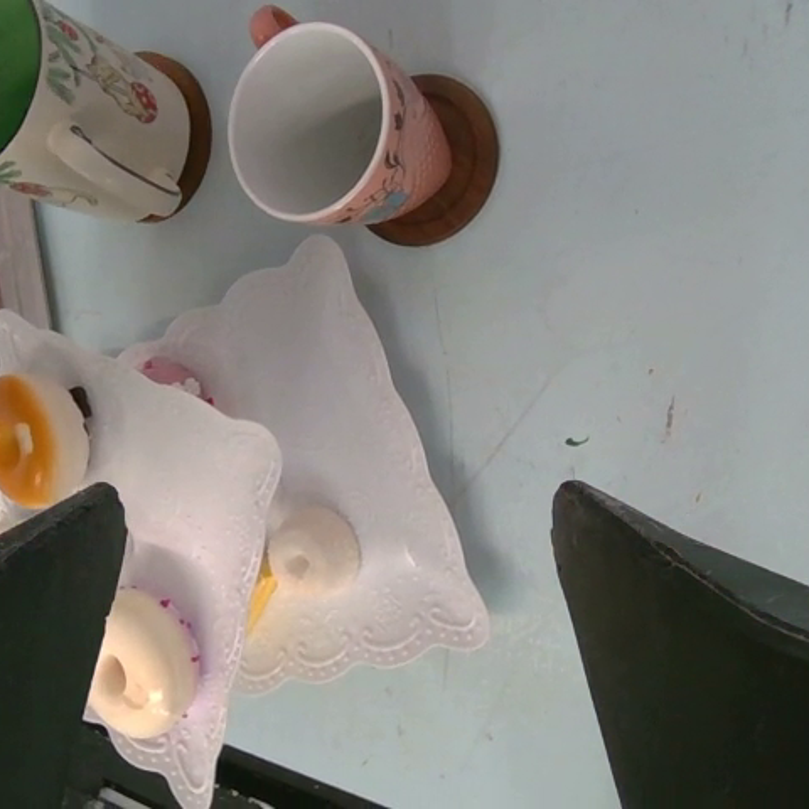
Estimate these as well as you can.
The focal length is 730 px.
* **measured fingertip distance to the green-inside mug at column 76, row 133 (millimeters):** 310
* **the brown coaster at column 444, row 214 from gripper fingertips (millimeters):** 272
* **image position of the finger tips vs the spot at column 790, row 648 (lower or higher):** higher
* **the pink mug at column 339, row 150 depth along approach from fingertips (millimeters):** 261
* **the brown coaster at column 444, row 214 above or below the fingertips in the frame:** above
